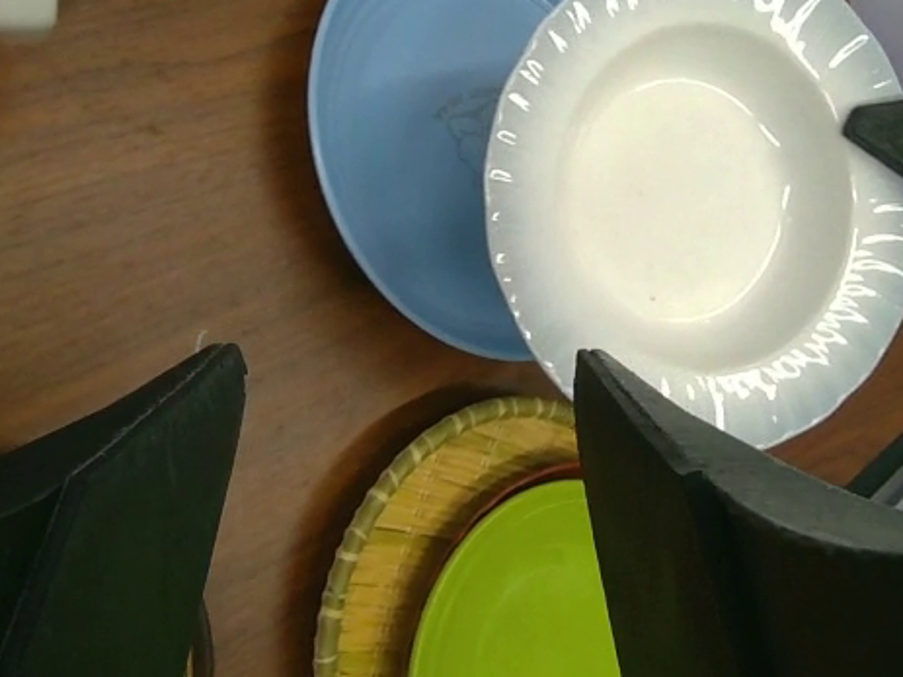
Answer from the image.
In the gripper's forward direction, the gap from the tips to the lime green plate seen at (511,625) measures nine millimetres.
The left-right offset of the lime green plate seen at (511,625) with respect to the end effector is thirty-four millimetres right.
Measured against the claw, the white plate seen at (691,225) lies right.
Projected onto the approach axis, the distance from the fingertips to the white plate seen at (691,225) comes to one hundred eight millimetres.
